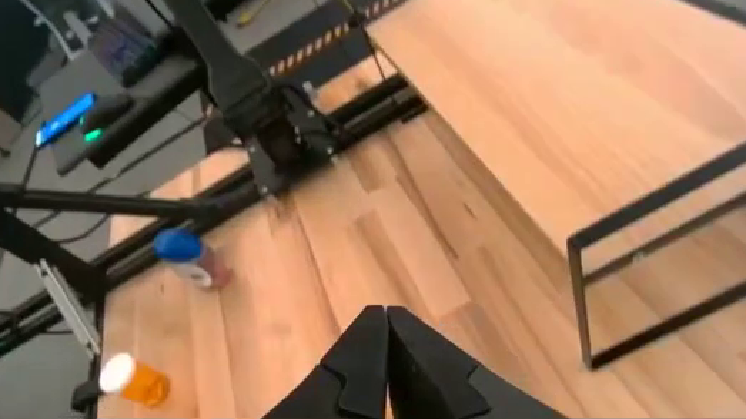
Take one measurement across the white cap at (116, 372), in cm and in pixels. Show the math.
Real span ~ 4.3 cm
Edges: (116, 354), (116, 392)
Apparent span = 392 - 354 = 38 px
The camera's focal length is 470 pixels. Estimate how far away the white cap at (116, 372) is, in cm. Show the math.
Depth = focal length * real span / apparent span = 470 * 4.3 / 38 = 53.2 cm
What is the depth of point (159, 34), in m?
0.99
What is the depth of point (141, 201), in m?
0.63
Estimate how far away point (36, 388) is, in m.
1.96
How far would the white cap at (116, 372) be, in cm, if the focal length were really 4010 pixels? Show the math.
Depth = focal length * real span / apparent span = 4010 * 4.3 / 38 = 453.8 cm
